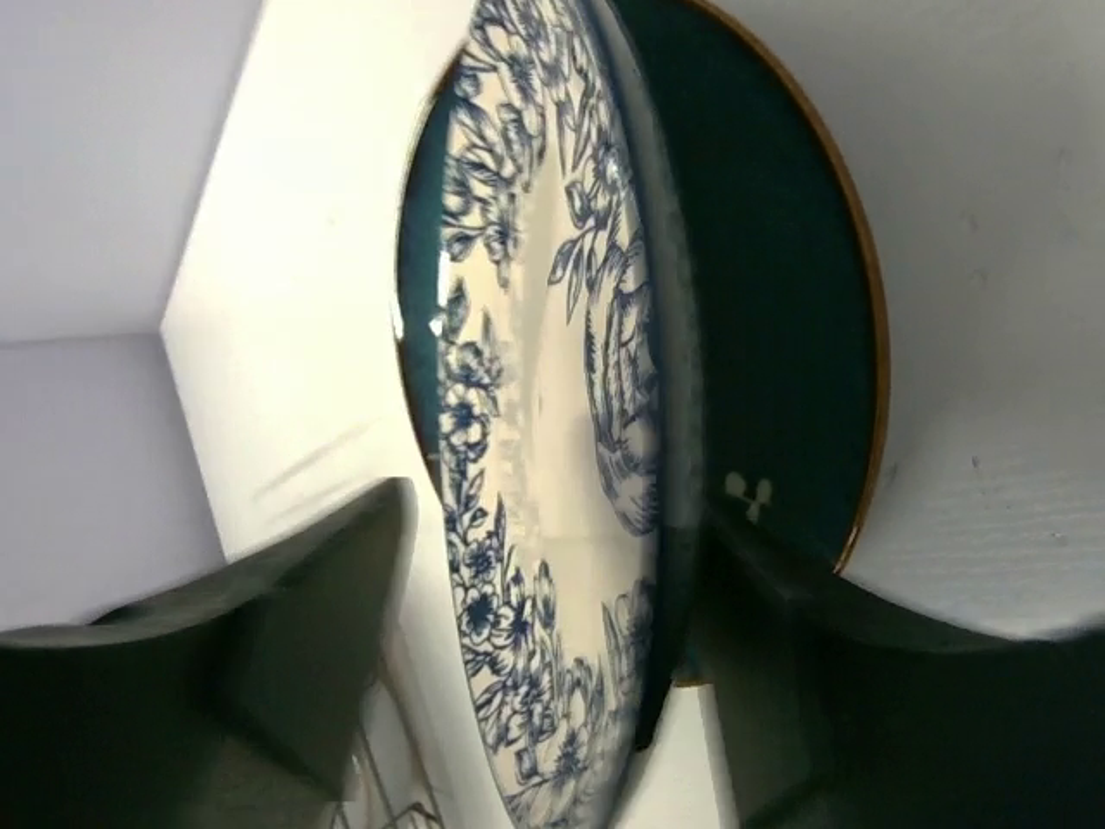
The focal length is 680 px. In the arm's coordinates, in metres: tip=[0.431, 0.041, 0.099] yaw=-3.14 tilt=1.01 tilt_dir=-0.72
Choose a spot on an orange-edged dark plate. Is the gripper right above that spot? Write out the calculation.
Orange-edged dark plate: pixel (777, 346)
Spot straight below the gripper: (757, 429)
Offset right in the image: about 0.018 m
Offset up in the image: about 0.029 m
Image right, in the arm's axes = (cos(yaw), sin(yaw)) = (cos(-3.14), sin(-3.14)) = (-1.000, -0.002)
Image up, in the arm's axes = (-sin(yaw), cos(yaw)) = (0.002, -1.000)
Move = offset right * image right + offset up * image up = 0.018 * (-1.000, -0.002) + 0.029 * (0.002, -1.000) = (-0.018, -0.029) m
Goal = tip + move = (0.431, 0.041) + (-0.018, -0.029) = (0.413, 0.012) m
Distance to move = sqrt((-0.018)^2 + (-0.029)^2) = 0.034 m
Lined up (within 0.02 m)? 0.034 >= 0.02, so no
